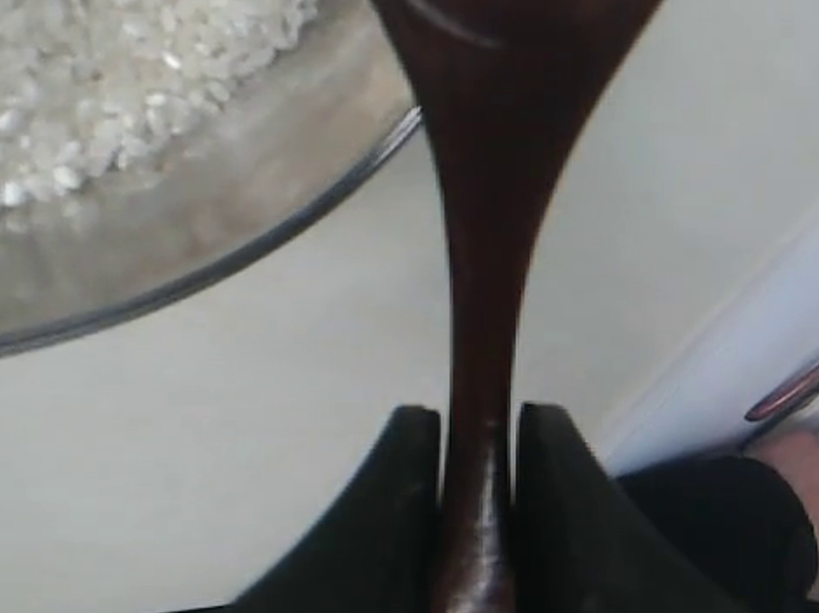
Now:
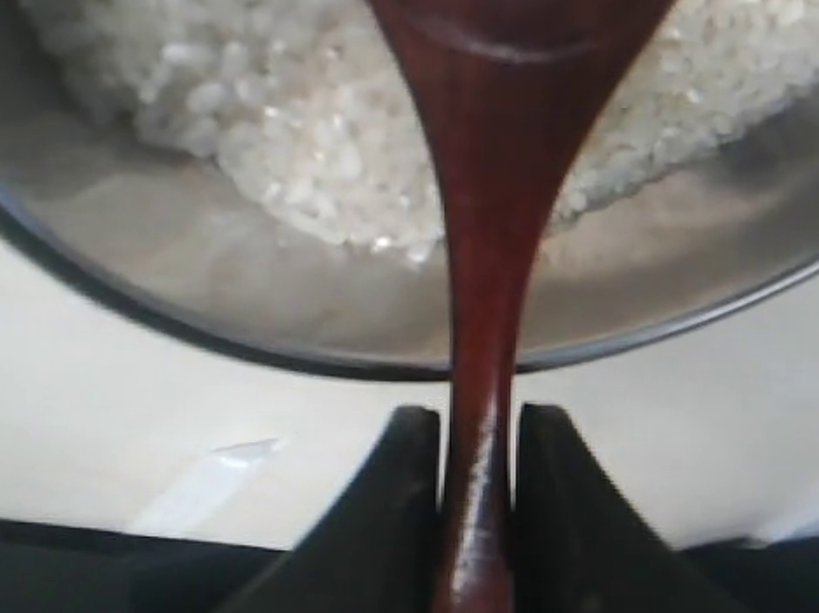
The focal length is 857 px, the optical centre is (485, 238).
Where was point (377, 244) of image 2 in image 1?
out of view
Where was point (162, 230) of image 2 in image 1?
out of view
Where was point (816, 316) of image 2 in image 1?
hidden
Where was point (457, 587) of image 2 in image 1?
moved
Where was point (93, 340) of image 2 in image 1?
out of view
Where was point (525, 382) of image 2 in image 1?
[225, 391]
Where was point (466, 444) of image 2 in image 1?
moved
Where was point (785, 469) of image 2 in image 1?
hidden
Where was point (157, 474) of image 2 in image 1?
out of view
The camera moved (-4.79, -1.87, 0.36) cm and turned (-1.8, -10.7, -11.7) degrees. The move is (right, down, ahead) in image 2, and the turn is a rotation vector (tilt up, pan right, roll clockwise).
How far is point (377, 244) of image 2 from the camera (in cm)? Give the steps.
In image 1: out of view, so can't triangulate
Estimated depth ≈ 12.2 cm
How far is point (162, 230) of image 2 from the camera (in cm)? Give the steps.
In image 1: out of view, so can't triangulate
Estimated depth ≈ 9.7 cm
